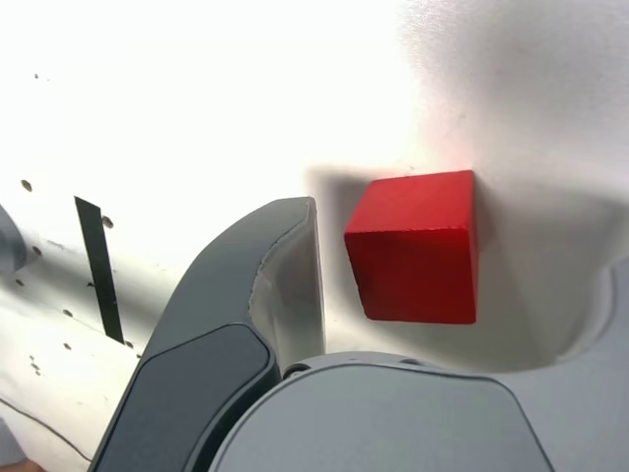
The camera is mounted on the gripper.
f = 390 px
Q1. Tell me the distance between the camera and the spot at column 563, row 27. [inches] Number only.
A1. 4

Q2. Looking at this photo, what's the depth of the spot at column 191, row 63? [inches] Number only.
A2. 6

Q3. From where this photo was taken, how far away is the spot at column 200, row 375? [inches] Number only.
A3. 3

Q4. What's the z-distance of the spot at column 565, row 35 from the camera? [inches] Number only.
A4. 4

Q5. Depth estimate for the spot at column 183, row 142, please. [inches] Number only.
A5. 7

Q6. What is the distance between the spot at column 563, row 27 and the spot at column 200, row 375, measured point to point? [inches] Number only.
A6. 5

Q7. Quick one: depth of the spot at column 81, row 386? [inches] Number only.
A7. 17

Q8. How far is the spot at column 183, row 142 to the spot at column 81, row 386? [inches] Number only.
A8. 15

